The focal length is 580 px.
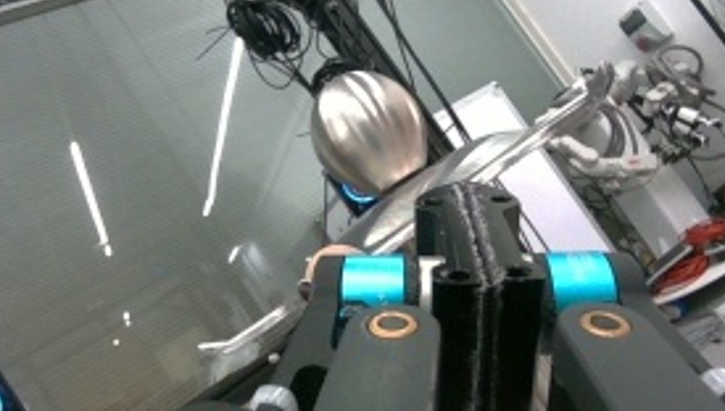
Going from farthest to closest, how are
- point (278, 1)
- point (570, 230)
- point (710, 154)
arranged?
1. point (710, 154)
2. point (570, 230)
3. point (278, 1)

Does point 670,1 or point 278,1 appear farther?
point 670,1

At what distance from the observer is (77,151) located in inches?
112.67

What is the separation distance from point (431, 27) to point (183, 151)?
5.276ft

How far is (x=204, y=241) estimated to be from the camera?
2911 millimetres

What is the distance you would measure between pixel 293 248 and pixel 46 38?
1.627m

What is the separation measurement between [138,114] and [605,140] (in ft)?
7.763

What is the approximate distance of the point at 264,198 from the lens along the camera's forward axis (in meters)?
3.051

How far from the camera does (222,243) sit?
2932 mm

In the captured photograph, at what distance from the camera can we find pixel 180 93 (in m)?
3.092

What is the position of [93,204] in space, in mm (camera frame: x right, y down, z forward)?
(-1269, -5, 2814)

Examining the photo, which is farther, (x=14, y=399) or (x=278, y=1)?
(x=278, y=1)

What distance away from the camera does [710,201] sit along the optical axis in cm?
299.9

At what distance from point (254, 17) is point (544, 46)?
2.556m

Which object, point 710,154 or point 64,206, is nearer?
point 64,206

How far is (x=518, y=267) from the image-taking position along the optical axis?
3.42 inches

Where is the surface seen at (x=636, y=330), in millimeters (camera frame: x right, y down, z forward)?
(34, 15, 67)

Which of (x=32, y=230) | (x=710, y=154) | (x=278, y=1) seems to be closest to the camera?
(x=278, y=1)

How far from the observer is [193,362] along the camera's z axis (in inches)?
107.24

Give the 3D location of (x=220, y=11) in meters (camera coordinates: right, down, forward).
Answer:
(-0.794, -1.093, 3.306)

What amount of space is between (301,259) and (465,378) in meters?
2.959

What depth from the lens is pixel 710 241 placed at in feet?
8.561

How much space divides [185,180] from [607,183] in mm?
2132
